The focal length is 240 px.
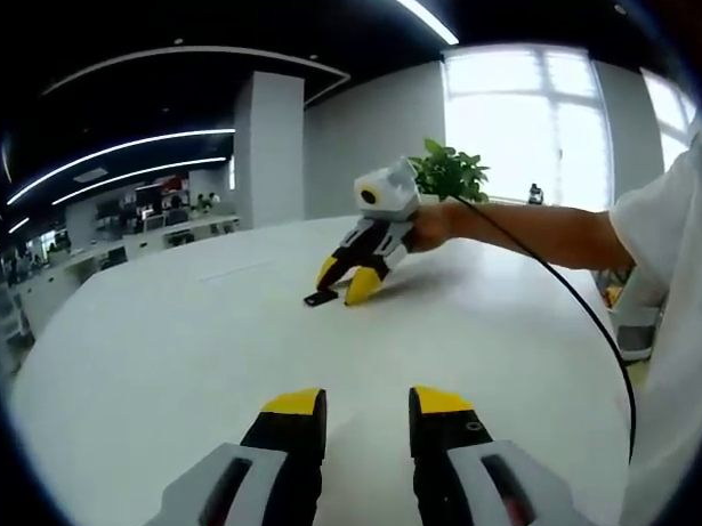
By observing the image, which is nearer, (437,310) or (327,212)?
(437,310)

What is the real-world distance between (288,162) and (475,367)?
2.969m

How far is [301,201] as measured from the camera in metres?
2.891

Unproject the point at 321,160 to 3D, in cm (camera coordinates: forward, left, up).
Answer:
(377.0, 50.2, 171.9)

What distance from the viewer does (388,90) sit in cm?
256.7

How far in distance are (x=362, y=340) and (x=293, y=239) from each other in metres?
0.521

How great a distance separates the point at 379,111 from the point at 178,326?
10.975ft

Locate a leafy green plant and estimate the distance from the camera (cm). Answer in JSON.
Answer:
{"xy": [450, 170], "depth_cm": 83.7}

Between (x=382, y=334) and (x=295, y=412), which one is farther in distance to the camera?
(x=382, y=334)

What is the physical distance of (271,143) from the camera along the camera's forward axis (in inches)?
98.02

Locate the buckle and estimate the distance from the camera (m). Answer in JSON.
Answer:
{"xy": [320, 299], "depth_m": 0.276}

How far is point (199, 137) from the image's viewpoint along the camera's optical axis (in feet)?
12.283

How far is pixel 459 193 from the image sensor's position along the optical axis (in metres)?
0.841

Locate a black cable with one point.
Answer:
(573, 291)

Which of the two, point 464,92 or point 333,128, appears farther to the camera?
point 333,128

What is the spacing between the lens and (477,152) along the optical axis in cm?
202.2

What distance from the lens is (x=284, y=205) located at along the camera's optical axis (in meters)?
2.744

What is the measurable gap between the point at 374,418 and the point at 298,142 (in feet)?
10.285

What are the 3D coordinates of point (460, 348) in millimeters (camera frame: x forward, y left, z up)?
(178, -92, -71)

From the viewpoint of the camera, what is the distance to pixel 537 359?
0.149 m
